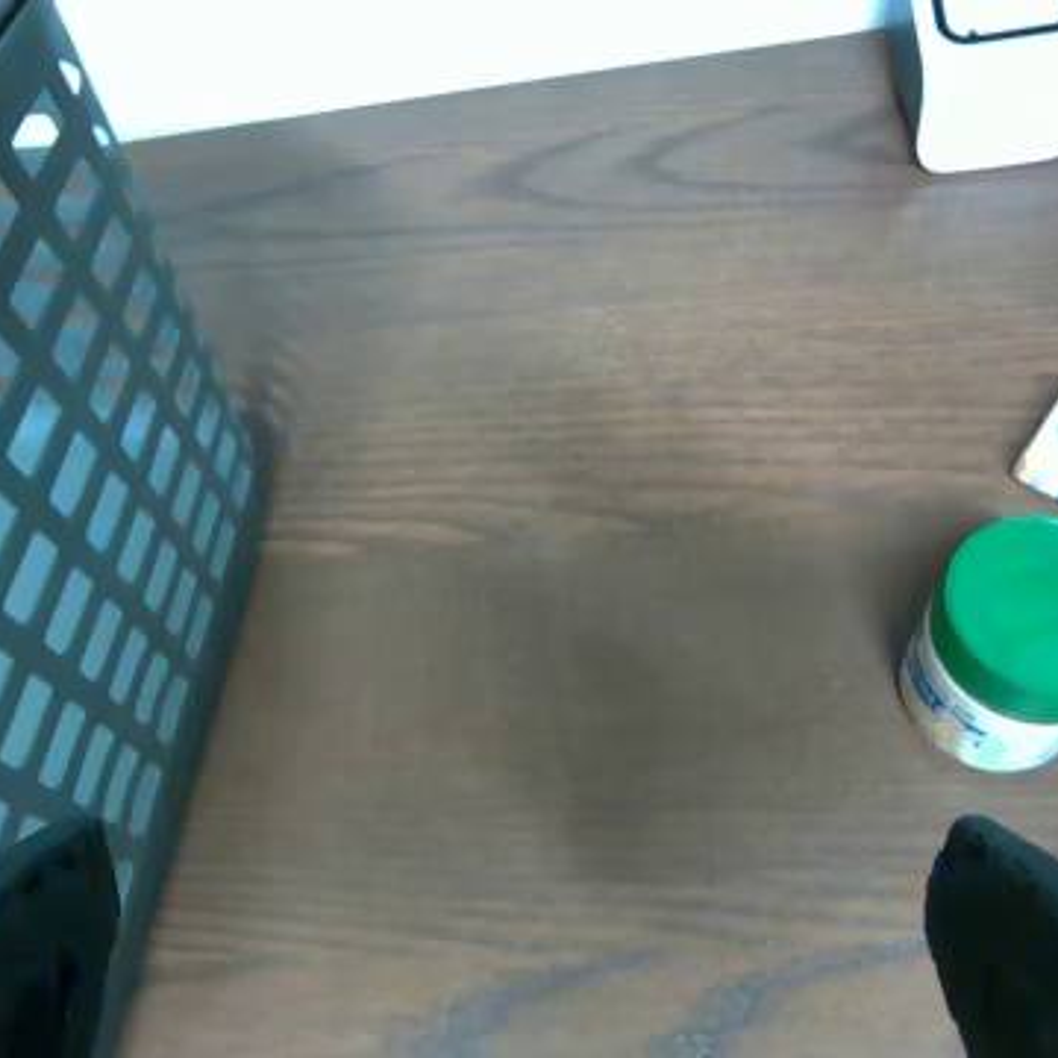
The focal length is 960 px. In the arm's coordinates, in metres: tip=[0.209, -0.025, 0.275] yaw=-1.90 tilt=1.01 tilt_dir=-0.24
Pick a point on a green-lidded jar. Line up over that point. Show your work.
Green-lidded jar: pixel (1033, 648)
Where the gripper would land: (630, 1045)
Gap right in the image ≈ 0.138 m
Gap up in the image ≈ 0.107 m
Image right, in the arm's axes = (cos(yaw), sin(yaw)) = (cos(-1.90), sin(-1.90)) = (-0.323, -0.946)
Image up, in the arm's axes = (-sin(yaw), cos(yaw)) = (0.946, -0.323)
Move = gap right × image right + gap up × image up = 0.138 × (-0.323, -0.946) + 0.107 × (0.946, -0.323) = (0.057, -0.165) m
Goal = tip + move = (0.209, -0.025) + (0.057, -0.165) = (0.266, -0.190) m
Length of the move = √(0.057² + (-0.165)²) = 0.175 m
Already lined up (within 0.02 m)? 0.175 ≥ 0.02, so no
